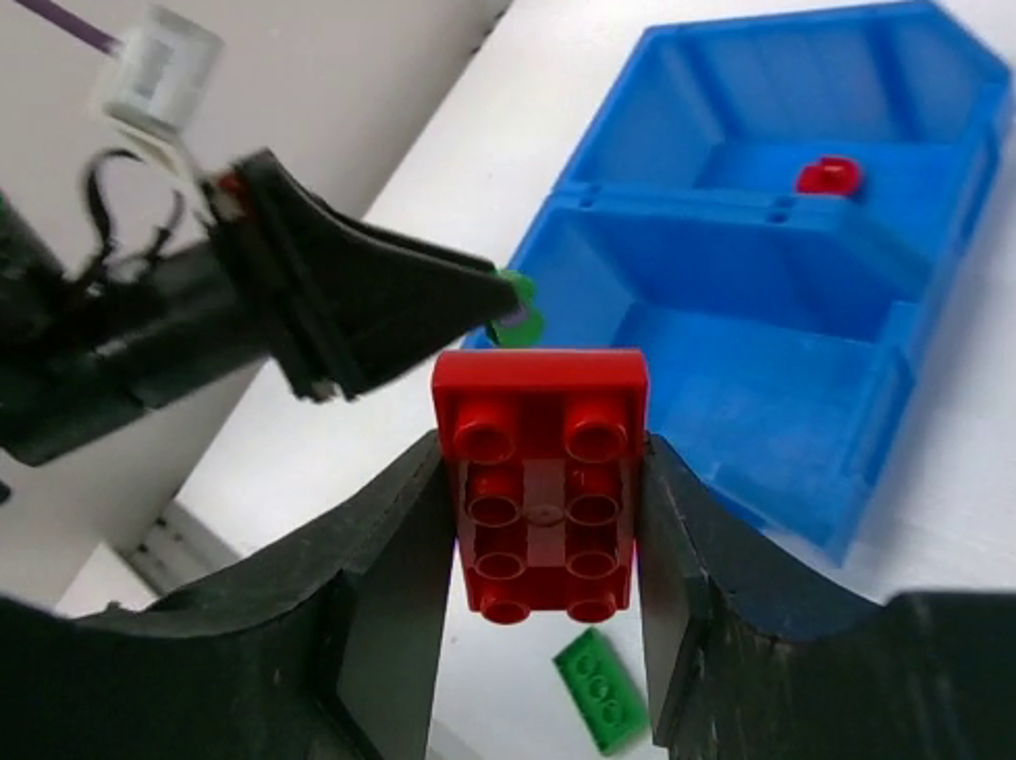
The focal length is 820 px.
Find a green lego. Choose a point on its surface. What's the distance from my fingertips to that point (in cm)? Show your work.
Where the fingertips would meet: at (545, 452), depth ~ 14.9 cm
Green lego: at (603, 690), depth ~ 45.2 cm
Ahead = object depth - fingertip depth = 45.2 - 14.9 = 30.3 cm
Right of the fingertips ~ 2.0 cm
Down from the fingertips ~ 17.2 cm
Total distance = sqrt(ahead**2 + right**2 + down**2) = sqrt(30.3**2 + 2.0**2 + 17.2**2) = 34.9 cm
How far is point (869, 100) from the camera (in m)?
0.53
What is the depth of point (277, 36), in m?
0.83
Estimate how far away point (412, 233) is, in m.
0.81
